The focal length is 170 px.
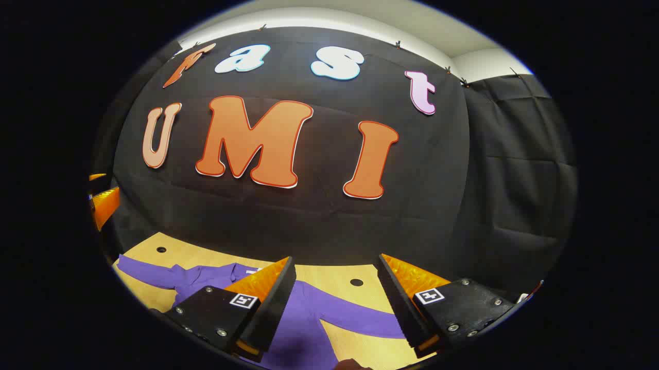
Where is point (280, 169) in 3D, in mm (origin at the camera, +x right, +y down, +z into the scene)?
(-152, -71, 488)

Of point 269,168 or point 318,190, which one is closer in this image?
point 269,168

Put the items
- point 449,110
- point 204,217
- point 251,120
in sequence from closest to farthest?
point 251,120
point 204,217
point 449,110

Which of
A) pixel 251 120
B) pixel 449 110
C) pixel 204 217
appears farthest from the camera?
pixel 449 110

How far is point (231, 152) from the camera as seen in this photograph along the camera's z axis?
438 millimetres

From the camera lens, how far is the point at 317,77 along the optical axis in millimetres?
427

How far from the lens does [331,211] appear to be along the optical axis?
22.88 inches

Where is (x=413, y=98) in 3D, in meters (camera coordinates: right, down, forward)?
(0.337, -0.423, 0.523)

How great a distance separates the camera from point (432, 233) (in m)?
0.691

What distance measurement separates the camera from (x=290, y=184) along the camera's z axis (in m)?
0.512

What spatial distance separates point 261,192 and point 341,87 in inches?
18.68

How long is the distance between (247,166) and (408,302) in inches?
20.51

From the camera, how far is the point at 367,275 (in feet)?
2.103

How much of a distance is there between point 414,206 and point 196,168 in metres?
0.860

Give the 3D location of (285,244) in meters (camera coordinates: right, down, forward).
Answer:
(-0.175, 0.246, 0.605)

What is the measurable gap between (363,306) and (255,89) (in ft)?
2.859

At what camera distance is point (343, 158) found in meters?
0.524

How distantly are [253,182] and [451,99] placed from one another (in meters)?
1.012

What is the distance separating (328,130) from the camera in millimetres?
486

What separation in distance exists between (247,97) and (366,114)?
1.291 ft

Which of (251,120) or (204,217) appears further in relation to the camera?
(204,217)

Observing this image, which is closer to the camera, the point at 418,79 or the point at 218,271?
the point at 218,271

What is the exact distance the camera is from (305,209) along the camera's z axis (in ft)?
1.832
